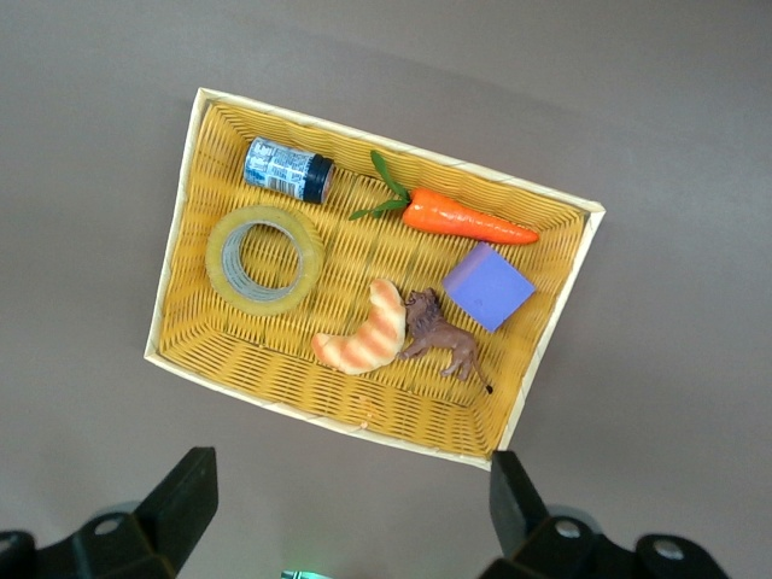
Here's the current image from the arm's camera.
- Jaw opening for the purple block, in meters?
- Around 0.074 meters
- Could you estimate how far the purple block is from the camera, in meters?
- Around 0.450 meters
